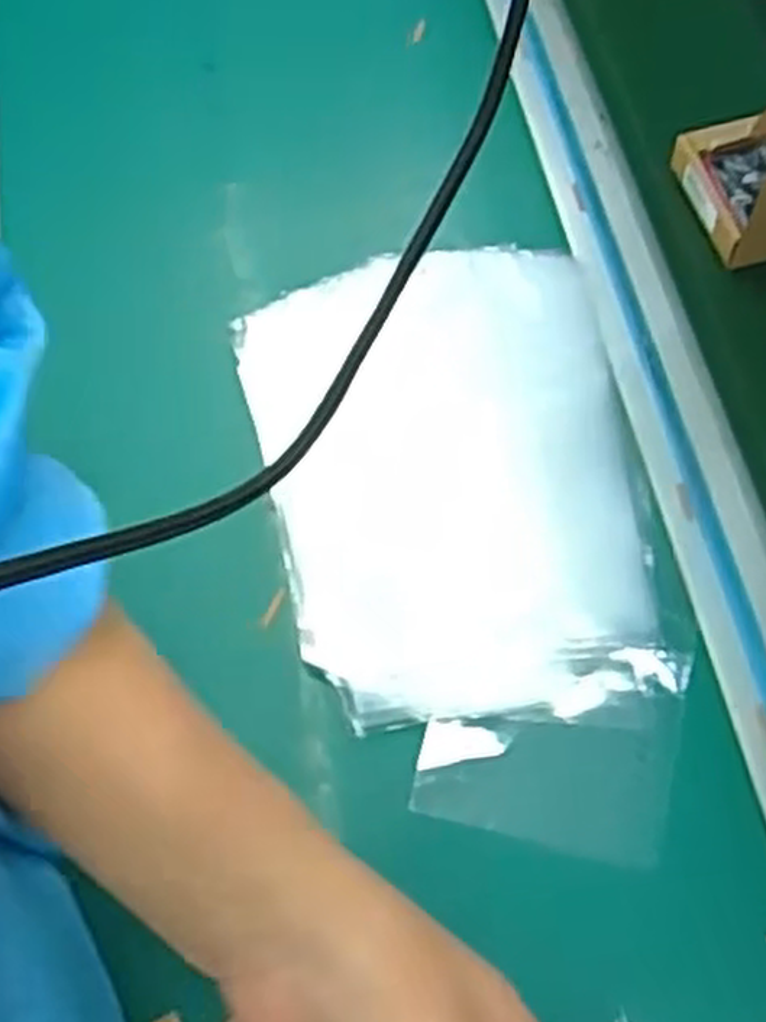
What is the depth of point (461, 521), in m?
0.529
